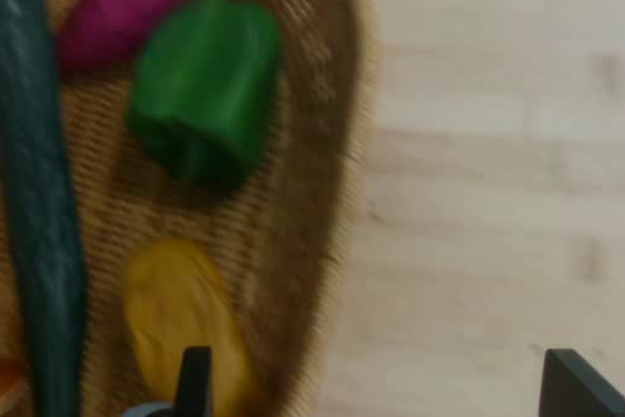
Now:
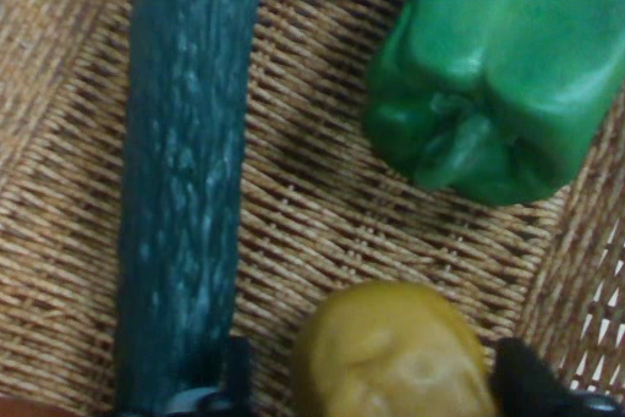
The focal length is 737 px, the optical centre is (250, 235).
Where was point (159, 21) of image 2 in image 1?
[1, 122]
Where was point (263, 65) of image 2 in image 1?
[91, 129]
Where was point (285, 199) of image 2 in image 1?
[117, 207]
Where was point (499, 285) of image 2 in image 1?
[249, 231]
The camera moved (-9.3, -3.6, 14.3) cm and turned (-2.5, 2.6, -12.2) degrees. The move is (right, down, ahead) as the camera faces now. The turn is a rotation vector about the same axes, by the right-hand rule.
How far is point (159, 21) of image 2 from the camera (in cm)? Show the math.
Match in image 1: (1, 122)
Lens distortion: small
Corrected for the turn = (1, 122) rotated by (2.5, -2.6, 12.2) degrees = (-5, 32)
Parallax in x = -5 − 159 = -164 px
Pixels from centre = -5 − 250 = -255 px
Depth = (focal length × move right − pixels from centre × move ahead) ÷ parallax = (737 × (-9.3) − (-255) × 14.3) ÷ (-164) = (-6854.1 − (-3646.5)) ÷ (-164) = -3207.6 ÷ (-164) = 19.6 cm
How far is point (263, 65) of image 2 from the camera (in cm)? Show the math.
Match in image 1: (91, 129)
Lens distortion: small
Corrected for the turn = (91, 129) rotated by (2.5, -2.6, 12.2) degrees = (84, 59)
Parallax in x = 84 − 263 = -179 px
Pixels from centre = 84 − 250 = -166 px
Depth = (focal length × move right − pixels from centre × move ahead) ÷ parallax = (737 × (-9.3) − (-166) × 14.3) ÷ (-179) = (-6854.1 − (-2373.8)) ÷ (-179) = -4480.3 ÷ (-179) = 25.0 cm
